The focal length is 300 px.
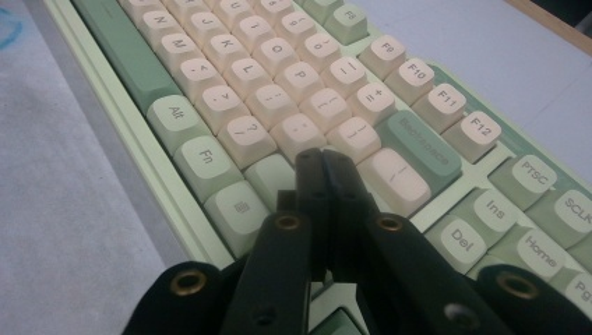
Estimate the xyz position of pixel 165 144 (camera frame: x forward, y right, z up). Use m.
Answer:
(0.116, -0.050, 0.009)

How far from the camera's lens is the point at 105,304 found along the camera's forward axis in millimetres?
104

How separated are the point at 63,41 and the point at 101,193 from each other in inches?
3.91

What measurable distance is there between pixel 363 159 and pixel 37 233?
0.414 feet

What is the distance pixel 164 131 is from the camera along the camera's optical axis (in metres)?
0.114

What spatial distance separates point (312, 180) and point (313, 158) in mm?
13

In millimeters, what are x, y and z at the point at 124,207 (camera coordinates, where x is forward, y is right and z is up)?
(122, -69, -16)

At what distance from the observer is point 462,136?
128mm

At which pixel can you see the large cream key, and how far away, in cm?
[393, 180], 11.4 cm

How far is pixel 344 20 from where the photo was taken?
15.6cm

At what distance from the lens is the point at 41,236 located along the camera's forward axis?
0.111m

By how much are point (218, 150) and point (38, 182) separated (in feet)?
0.253

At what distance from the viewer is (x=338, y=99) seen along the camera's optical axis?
0.131 meters

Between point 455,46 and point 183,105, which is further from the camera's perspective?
point 455,46

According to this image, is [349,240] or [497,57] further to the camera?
[497,57]

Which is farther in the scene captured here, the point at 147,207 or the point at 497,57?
the point at 497,57

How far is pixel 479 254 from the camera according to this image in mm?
104

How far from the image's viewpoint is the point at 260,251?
0.063 metres
